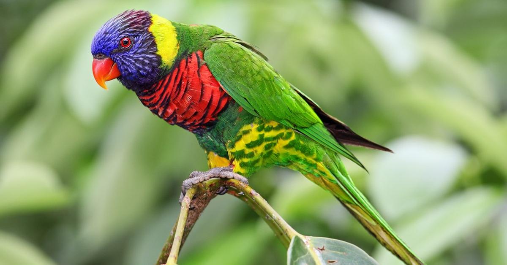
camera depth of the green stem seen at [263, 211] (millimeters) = 579
